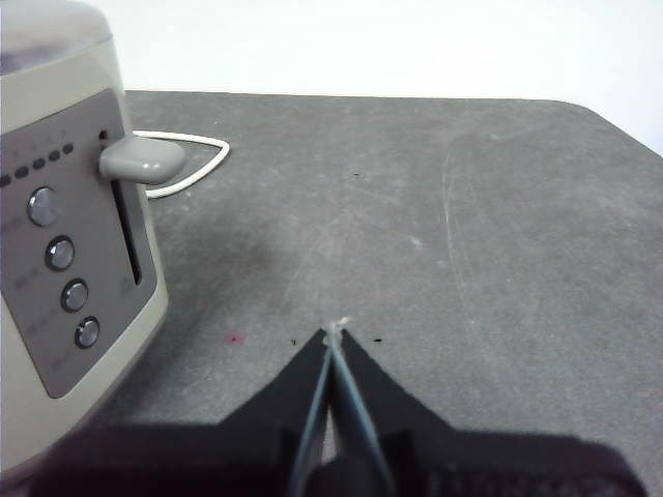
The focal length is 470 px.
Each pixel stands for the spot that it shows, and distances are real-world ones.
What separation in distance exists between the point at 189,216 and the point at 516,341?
0.917 feet

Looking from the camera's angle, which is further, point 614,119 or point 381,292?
point 614,119

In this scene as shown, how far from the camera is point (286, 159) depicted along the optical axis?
515 mm

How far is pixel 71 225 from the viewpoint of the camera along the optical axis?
0.602ft

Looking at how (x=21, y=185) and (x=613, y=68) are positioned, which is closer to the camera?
(x=21, y=185)

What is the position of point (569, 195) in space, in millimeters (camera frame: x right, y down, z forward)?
(227, -51, 465)

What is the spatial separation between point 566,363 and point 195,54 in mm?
641

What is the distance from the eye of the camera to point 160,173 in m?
0.192

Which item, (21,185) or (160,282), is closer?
(21,185)

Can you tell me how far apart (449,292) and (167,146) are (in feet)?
0.705

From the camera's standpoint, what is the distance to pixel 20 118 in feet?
0.507

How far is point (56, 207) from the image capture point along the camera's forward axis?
17.5 cm

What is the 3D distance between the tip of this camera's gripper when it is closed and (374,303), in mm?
188

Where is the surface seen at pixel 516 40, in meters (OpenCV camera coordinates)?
(0.257, -0.301, 0.683)

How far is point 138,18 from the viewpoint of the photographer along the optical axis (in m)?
0.660

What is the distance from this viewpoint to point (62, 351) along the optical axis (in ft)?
0.622

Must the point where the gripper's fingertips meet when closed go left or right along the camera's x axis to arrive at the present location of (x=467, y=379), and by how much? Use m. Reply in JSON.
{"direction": "right", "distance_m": 0.074}

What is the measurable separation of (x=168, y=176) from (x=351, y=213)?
241 mm

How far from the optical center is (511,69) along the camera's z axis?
0.705 m

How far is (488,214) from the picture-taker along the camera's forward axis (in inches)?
16.83

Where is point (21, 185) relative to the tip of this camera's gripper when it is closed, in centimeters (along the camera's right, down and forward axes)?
(-10.8, -4.7, 2.5)

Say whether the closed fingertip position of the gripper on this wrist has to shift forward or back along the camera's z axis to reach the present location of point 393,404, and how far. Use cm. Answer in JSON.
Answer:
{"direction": "back", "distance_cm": 4.6}

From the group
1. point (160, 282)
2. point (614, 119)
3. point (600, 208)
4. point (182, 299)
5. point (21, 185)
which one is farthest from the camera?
point (614, 119)

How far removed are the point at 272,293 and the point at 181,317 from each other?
6.1cm

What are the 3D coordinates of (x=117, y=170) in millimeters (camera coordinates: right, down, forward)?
(-90, -31, 191)

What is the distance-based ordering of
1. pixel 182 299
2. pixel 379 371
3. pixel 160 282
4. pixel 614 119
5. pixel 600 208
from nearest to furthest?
pixel 379 371, pixel 160 282, pixel 182 299, pixel 600 208, pixel 614 119

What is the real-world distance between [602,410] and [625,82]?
637 mm
